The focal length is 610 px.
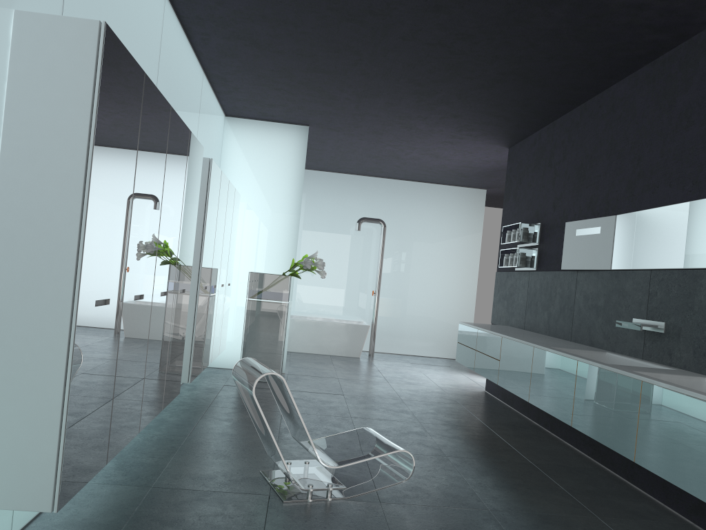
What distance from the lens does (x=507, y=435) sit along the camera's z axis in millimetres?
6650

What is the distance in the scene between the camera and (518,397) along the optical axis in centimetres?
812

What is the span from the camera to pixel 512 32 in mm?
5279

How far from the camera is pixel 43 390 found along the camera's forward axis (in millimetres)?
2730

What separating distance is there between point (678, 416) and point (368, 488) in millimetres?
2073

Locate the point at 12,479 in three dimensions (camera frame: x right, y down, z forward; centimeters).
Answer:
(-152, 90, 272)

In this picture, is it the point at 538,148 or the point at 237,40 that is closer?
the point at 237,40

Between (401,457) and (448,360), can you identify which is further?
(448,360)

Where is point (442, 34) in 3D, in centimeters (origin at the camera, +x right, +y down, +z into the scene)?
(80, -218, 546)

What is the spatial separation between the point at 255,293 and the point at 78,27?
231 inches

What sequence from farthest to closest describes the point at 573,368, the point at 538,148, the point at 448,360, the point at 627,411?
the point at 448,360
the point at 538,148
the point at 573,368
the point at 627,411

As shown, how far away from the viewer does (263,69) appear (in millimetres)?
6898

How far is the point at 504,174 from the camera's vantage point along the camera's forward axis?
11644mm

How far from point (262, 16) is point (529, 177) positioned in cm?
453

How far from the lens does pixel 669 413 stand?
3651 millimetres

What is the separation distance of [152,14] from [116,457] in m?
3.47

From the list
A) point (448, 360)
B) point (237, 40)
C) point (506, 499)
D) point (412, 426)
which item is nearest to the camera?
point (506, 499)

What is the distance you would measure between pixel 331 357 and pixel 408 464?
7289 mm

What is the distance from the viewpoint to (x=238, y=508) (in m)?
3.91

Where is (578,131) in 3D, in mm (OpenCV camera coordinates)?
(2601, -1695, 7063)

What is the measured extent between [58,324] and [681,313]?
14.4 ft

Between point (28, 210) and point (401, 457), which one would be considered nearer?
point (28, 210)

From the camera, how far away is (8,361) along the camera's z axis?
2716 mm
